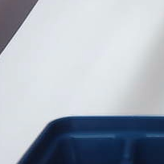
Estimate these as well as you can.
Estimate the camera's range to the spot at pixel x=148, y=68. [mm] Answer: 404 mm, roughly.
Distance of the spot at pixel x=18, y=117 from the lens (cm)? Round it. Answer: The depth is 41 cm.
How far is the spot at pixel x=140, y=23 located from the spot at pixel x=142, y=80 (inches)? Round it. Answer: 3 in
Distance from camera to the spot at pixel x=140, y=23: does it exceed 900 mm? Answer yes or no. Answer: No.
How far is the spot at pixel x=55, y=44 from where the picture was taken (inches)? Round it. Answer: It's roughly 18 in from the lens.
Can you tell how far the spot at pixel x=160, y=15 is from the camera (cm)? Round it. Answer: About 45 cm from the camera.
